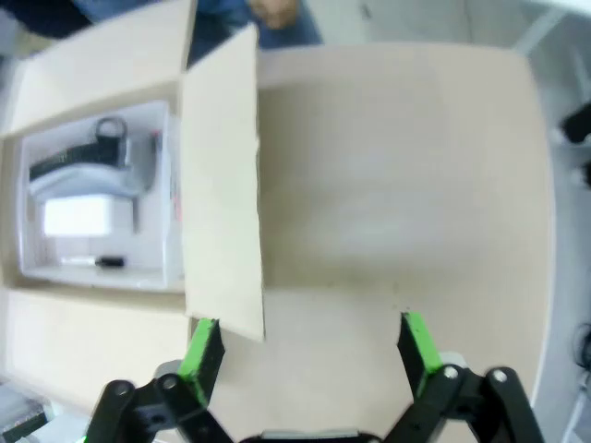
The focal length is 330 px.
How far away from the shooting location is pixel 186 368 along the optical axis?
0.107 m

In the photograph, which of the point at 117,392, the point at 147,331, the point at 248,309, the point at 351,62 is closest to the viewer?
the point at 117,392

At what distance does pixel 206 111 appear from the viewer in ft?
0.895

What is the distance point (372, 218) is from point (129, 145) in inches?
12.24

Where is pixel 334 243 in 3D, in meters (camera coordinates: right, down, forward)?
(0.046, 0.016, 0.398)

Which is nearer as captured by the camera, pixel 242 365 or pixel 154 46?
pixel 154 46

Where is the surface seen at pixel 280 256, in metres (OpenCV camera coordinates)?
(-0.020, 0.032, 0.410)

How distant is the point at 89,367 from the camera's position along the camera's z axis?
0.332 metres

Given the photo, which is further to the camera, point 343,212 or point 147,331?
point 343,212

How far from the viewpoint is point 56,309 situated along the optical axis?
0.359 meters

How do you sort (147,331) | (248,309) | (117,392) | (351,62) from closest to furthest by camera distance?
(117,392), (248,309), (147,331), (351,62)

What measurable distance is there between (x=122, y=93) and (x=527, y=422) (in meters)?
0.443

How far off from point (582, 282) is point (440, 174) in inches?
47.67

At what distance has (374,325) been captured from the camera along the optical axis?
39.2cm

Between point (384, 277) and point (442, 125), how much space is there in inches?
7.92

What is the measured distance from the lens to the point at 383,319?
0.390 metres

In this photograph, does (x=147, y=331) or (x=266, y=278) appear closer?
(x=147, y=331)

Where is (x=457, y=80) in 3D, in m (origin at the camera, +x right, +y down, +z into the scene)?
(0.207, -0.192, 0.364)

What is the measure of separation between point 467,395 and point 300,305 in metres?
0.325

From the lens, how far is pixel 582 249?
996 mm

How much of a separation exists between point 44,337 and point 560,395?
1751 millimetres

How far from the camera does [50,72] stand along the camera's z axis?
36.9 cm

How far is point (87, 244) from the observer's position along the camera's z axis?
1.507 ft
